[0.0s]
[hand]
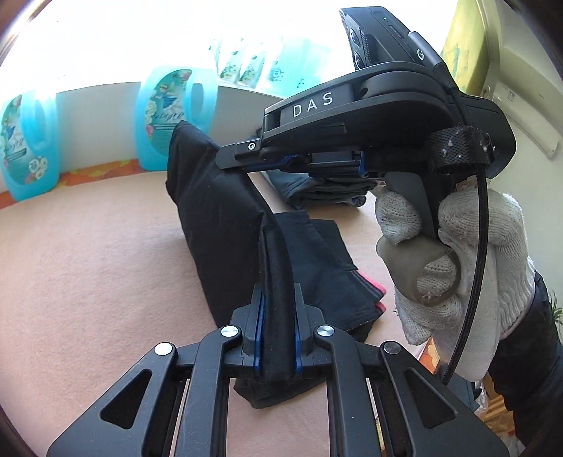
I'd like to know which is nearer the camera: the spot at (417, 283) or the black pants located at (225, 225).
spot at (417, 283)

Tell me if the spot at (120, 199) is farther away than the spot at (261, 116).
nope

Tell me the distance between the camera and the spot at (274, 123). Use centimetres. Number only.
10

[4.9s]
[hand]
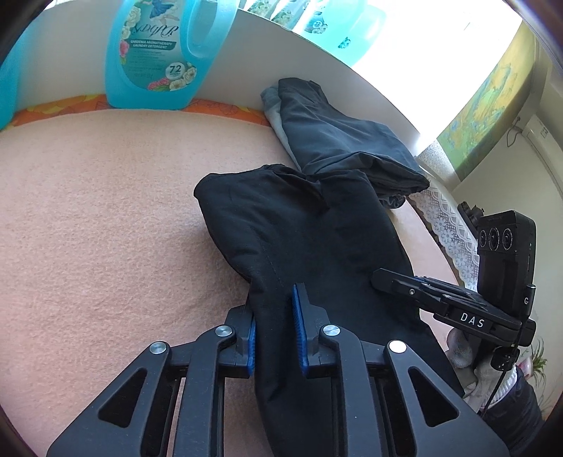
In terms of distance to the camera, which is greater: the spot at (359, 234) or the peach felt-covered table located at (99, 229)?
spot at (359, 234)

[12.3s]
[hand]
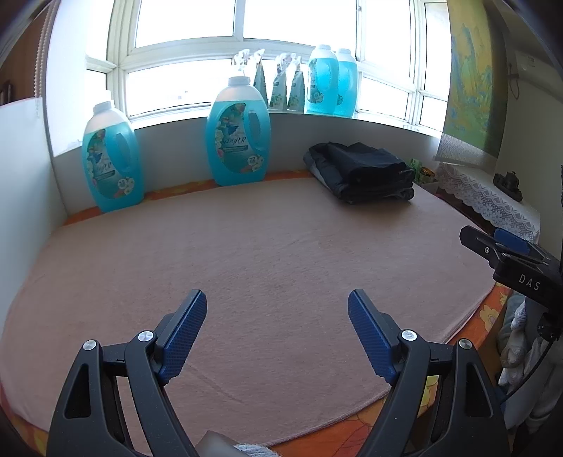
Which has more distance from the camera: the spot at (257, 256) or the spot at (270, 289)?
spot at (257, 256)

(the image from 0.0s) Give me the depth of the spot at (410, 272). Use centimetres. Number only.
8

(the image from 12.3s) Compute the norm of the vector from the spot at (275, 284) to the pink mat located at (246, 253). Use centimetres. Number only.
7

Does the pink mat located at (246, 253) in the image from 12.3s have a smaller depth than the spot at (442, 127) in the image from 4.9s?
yep

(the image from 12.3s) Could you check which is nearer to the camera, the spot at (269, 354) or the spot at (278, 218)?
spot at (269, 354)

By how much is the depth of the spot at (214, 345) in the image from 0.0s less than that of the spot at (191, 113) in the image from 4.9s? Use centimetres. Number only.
19

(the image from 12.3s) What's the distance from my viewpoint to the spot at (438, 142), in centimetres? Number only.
81

